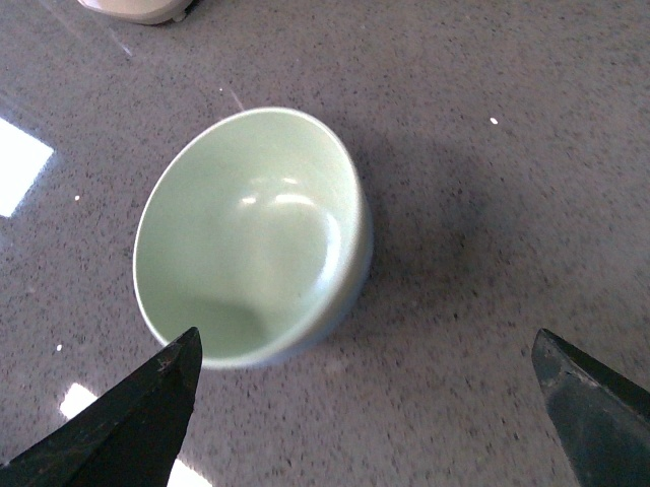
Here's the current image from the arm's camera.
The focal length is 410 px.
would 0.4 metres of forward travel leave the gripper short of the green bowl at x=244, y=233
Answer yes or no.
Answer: no
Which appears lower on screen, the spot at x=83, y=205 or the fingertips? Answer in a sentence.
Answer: In the image, the fingertips appear lower than the spot at x=83, y=205.
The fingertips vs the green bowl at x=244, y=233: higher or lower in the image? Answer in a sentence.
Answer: The fingertips are lower in the image.
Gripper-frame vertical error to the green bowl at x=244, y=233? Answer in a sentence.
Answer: Move the gripper 0.060 metres down.
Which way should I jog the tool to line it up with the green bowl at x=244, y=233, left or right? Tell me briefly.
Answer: Easy: left.
